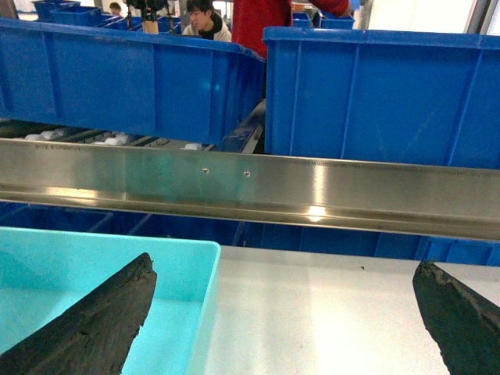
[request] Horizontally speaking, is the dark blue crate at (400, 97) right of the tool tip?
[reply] Yep
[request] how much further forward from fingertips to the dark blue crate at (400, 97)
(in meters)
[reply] 0.303
